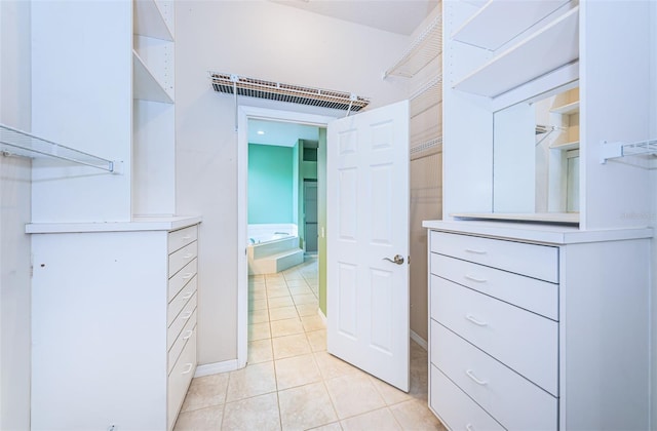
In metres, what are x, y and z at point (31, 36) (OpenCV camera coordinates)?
(-1.28, -0.77, 1.06)

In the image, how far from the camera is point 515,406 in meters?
0.92

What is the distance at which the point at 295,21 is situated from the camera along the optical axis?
2.04 metres

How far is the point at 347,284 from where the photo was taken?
6.45 ft

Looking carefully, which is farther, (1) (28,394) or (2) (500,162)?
(2) (500,162)

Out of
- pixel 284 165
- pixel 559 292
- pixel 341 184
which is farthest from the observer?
pixel 284 165

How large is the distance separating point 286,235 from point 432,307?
190 inches

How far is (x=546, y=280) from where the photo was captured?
82cm

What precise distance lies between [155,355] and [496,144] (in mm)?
2133

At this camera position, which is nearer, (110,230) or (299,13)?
(110,230)

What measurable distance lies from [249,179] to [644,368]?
6413 mm

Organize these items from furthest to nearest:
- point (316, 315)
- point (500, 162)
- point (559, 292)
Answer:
point (316, 315), point (500, 162), point (559, 292)

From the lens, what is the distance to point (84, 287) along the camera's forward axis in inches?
42.4

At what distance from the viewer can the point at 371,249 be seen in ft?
5.94

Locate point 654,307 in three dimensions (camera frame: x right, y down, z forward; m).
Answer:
(1.17, 0.33, 0.89)

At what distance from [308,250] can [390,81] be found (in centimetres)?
452

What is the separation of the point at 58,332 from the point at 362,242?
1657 mm

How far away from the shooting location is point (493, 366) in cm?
101

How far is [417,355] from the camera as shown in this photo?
83.7 inches

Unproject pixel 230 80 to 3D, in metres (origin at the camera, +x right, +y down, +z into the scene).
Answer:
(-0.66, -0.91, 1.66)

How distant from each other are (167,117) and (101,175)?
832mm

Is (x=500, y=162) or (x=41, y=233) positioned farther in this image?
(x=500, y=162)

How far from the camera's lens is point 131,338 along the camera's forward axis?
1123 mm
